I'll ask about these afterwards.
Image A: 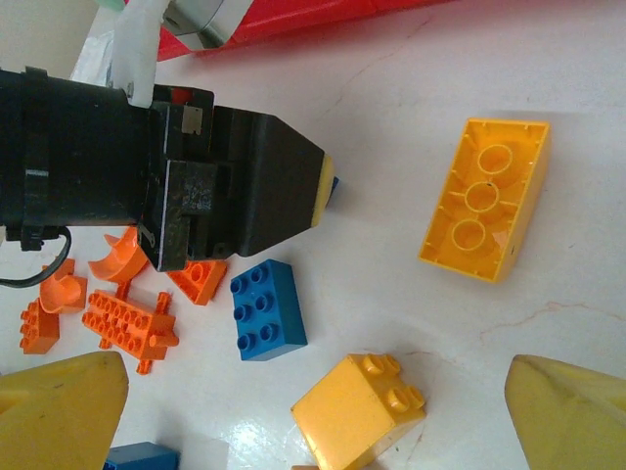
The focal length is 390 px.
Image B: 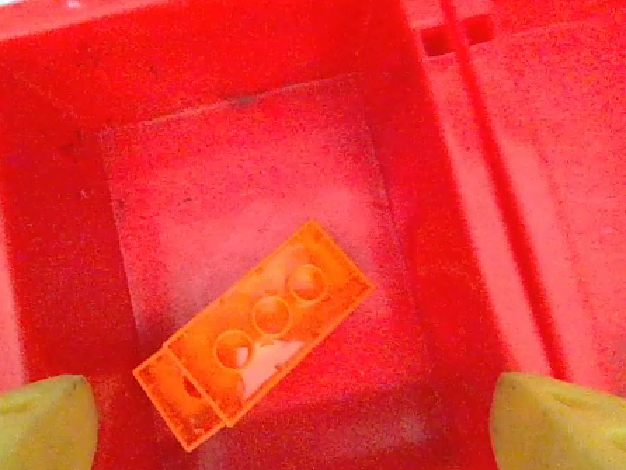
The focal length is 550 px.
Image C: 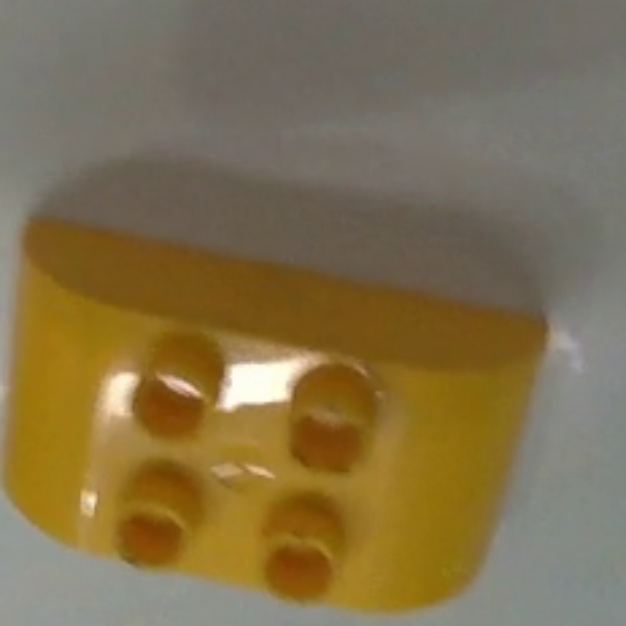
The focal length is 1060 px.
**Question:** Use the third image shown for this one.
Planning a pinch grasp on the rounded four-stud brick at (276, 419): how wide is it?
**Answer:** The span of the rounded four-stud brick at (276, 419) from edge to edge is 3.5 cm.

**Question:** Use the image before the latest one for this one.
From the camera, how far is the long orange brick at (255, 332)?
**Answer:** The distance from the camera to the long orange brick at (255, 332) comes out to 17.3 cm.

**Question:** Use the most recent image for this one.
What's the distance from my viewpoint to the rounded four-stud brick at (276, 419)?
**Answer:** In camera coordinates, the rounded four-stud brick at (276, 419) has a depth of 11.2 cm.

